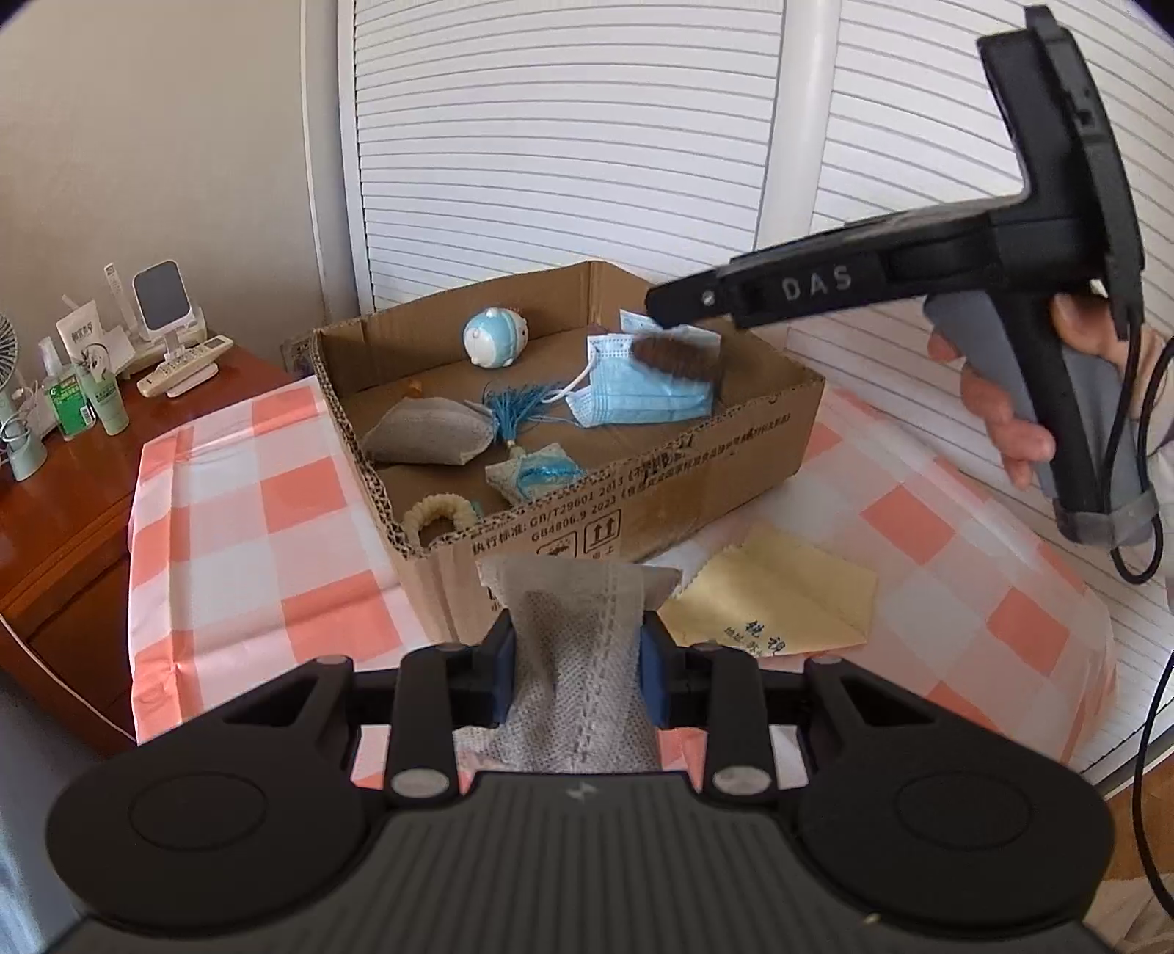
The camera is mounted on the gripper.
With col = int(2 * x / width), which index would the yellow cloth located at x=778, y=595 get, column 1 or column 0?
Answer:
Column 1
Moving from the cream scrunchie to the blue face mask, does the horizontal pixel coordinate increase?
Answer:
Yes
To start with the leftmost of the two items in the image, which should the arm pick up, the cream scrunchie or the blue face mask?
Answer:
The cream scrunchie
